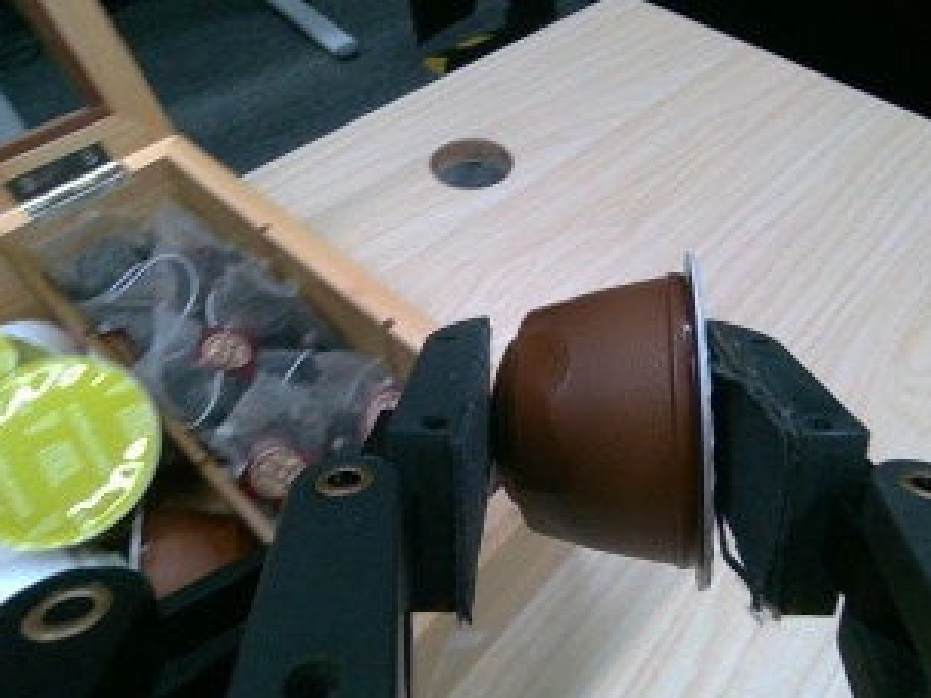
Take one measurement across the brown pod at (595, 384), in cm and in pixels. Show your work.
Actual size: about 3.8 cm
Edges: (591, 296), (604, 550)
Size in the image = sqrt((604 - 591)^2 + (550 - 296)^2) = 254 px
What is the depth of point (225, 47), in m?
1.764
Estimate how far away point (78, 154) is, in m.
0.269
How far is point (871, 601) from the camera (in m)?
0.070
